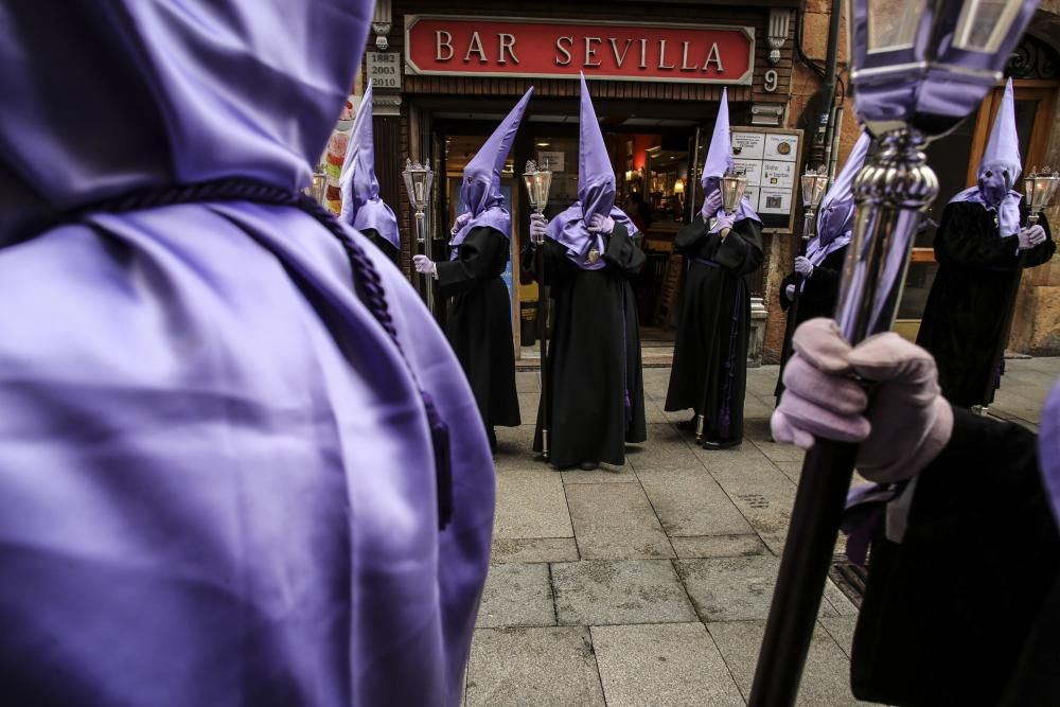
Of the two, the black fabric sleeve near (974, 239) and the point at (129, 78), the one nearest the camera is the point at (129, 78).
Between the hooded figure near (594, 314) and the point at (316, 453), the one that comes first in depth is the point at (316, 453).
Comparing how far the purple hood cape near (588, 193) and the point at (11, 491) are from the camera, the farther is the purple hood cape near (588, 193).
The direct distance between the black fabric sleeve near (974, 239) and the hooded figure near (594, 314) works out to 2.54 metres.
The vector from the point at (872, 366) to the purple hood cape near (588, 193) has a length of 3.04 metres.
